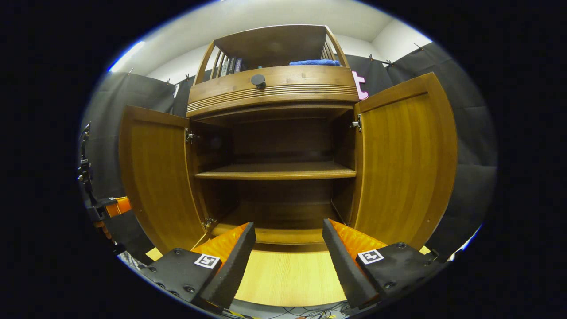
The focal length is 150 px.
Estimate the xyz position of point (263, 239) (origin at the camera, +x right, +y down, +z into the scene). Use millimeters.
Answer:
(-83, 339, 472)

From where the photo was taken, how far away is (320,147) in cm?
75.2

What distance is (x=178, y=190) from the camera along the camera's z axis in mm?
353

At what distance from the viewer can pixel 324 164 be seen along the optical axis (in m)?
0.606

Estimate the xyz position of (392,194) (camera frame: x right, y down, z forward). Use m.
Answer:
(0.226, 0.075, 0.225)

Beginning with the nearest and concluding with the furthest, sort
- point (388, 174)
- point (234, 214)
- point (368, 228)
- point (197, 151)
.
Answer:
point (388, 174), point (368, 228), point (197, 151), point (234, 214)

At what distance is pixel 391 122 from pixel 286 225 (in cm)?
59.0

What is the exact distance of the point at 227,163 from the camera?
0.719 m

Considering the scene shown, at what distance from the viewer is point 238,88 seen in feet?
1.189

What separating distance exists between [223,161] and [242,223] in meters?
0.367

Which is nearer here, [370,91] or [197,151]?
[197,151]

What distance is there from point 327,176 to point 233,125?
63.2 cm

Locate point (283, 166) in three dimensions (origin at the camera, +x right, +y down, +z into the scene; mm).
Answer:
(-5, 17, 584)

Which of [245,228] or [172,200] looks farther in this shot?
[172,200]

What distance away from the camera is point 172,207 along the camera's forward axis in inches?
12.24

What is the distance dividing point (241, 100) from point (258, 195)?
25.88 inches

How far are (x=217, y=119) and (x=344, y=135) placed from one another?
496mm

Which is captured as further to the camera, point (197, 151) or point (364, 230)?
point (197, 151)

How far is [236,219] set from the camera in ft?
2.051

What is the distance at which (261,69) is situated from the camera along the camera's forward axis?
1.159 ft

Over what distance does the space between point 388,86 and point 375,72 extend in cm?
17.9

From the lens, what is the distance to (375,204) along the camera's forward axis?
287 millimetres

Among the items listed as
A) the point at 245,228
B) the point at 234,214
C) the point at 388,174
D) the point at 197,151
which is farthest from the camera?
the point at 234,214
